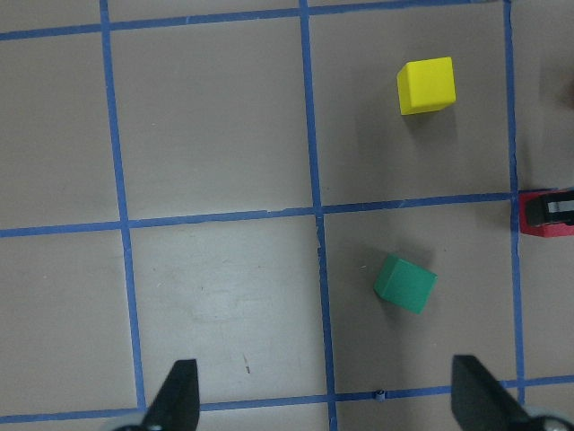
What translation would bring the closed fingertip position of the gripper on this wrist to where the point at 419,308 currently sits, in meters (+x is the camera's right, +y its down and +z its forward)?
(0.134, 0.045, 0.307)

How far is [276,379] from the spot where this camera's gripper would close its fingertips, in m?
0.392

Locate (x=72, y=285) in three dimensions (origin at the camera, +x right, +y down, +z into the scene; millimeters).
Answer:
(-269, 84, 516)

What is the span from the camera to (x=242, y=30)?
1.630ft

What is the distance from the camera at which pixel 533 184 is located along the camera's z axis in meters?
0.508

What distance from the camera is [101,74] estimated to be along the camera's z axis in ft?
1.640

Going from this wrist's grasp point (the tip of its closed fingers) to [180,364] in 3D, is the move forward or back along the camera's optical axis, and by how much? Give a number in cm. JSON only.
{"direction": "back", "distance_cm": 1.9}

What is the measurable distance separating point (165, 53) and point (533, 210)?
46.1 cm

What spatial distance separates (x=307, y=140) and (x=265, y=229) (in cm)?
12.0

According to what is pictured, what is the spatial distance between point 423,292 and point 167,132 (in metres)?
0.354

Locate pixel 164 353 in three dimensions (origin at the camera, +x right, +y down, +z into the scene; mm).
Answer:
(-156, 170, 521)

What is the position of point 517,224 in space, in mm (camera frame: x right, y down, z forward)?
(280, 8, 510)

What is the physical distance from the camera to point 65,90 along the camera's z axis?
50.1 centimetres

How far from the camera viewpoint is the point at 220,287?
0.516m

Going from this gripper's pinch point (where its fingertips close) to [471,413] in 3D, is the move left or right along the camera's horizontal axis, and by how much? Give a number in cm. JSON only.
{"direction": "right", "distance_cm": 4.4}

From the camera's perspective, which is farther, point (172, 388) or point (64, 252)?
point (64, 252)

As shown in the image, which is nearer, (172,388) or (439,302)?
(172,388)

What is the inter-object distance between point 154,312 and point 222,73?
1.002 ft

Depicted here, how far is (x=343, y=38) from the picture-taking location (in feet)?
1.632

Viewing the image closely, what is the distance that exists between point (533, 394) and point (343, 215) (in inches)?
13.04

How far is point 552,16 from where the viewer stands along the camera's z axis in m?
0.496

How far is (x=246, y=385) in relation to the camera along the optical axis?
523 mm

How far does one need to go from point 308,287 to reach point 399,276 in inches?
4.46

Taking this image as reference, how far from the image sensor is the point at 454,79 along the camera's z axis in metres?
0.500
